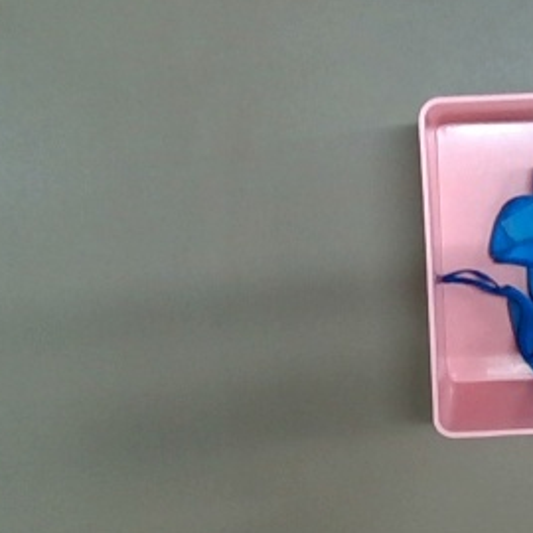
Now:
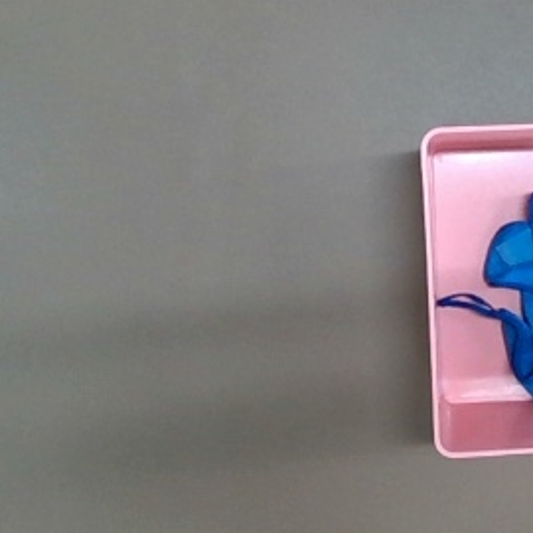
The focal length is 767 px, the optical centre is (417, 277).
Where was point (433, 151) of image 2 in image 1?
[434, 122]
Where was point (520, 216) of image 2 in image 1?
[526, 190]
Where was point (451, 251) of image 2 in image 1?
[455, 227]
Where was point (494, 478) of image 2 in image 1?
[499, 458]
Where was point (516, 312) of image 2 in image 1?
[522, 289]
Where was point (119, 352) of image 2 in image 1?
[121, 327]
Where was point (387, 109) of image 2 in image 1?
[390, 80]
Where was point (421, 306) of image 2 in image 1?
[421, 284]
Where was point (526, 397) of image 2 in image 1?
[531, 376]
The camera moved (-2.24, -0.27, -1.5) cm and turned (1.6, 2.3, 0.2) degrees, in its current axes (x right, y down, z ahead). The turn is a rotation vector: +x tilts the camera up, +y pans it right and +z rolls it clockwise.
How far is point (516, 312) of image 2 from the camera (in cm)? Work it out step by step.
In image 1: (522, 289)
Lens distortion: small
Corrected for the turn = (522, 289) rotated by (-1.6, -2.3, -0.2) degrees = (491, 310)
Parallax in x = 491 − 516 = -25 px
Pixels from centre = 491 − 417 = 74 px
Depth = (focal length × move right − pixels from centre × move ahead) ÷ parallax = (767 × (-2.24) − 74 × (-1.5)) ÷ (-25) = (-1718.08 − (-111)) ÷ (-25) = -1607.08 ÷ (-25) = 64.3 cm
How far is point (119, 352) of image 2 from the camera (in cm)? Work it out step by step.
In image 1: (121, 327)
Lens distortion: small
Corrected for the turn = (121, 327) rotated by (-1.6, -2.3, -0.2) degrees = (85, 351)
Parallax in x = 85 − 119 = -34 px
Pixels from centre = 85 − 417 = -332 px
Depth = (focal length × move right − pixels from centre × move ahead) ÷ parallax = (767 × (-2.24) − (-332) × (-1.5)) ÷ (-34) = (-1718.08 − 498) ÷ (-34) = -2216.08 ÷ (-34) = 65.2 cm
